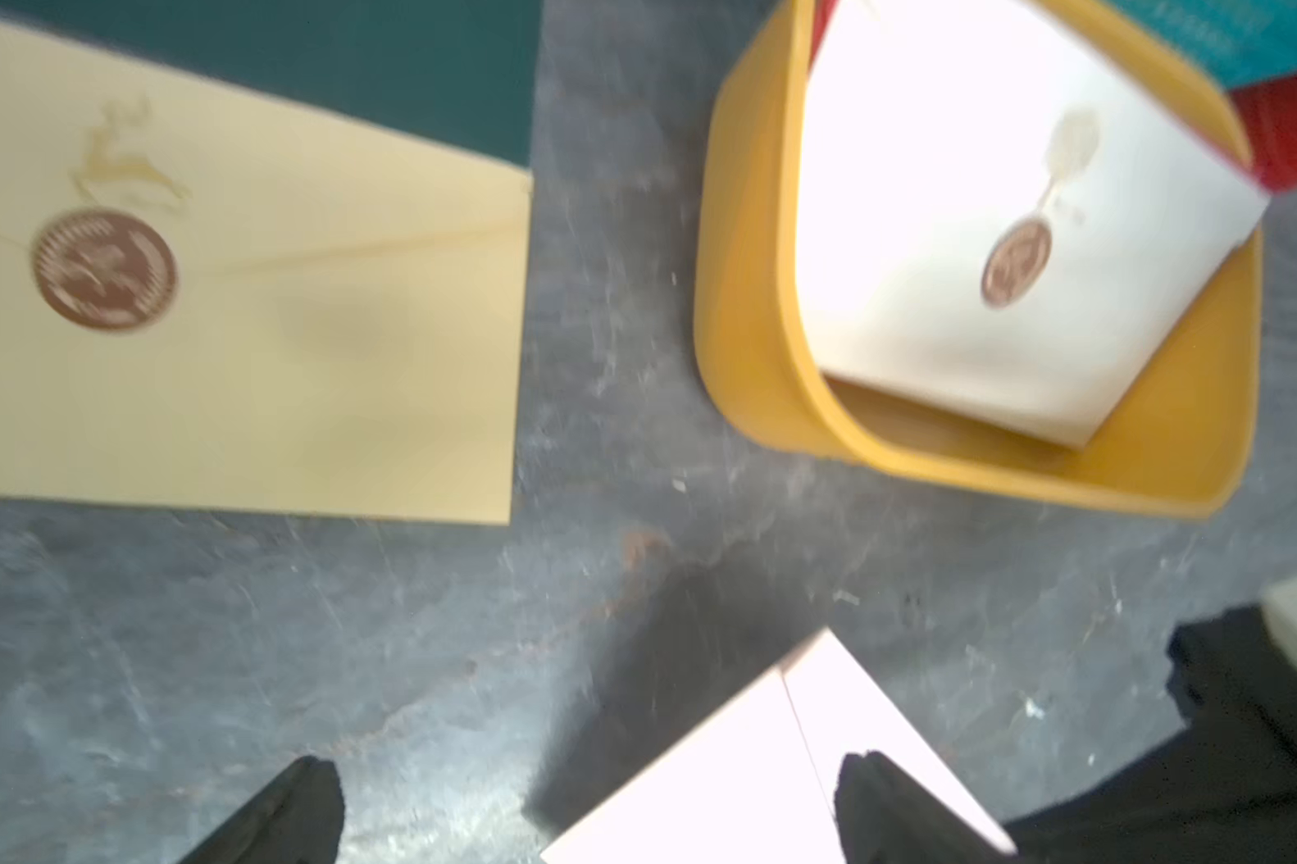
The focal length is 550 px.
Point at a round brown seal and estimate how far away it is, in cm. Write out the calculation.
Location: (102, 261)
Edges: (104, 209), (104, 329)
Size in pixels = 329 - 209 = 120 px
Actual size ≈ 2.9 cm
Depth = focal length · actual size / size in pixels = 550 · 2.9 / 120 = 13.3 cm
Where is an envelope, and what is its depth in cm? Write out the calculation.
Location: (157, 288)
Edges: (144, 503), (169, 68)
Size in pixels = √((169 - 144)² + (503 - 68)²) = 436 px
Actual size ≈ 10.9 cm
Depth = focal length · actual size / size in pixels = 550 · 10.9 / 436 = 13.8 cm
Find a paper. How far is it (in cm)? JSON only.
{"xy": [1021, 216], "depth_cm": 19.8}
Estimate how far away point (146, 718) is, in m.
0.144
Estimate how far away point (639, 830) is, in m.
0.168
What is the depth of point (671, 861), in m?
0.172
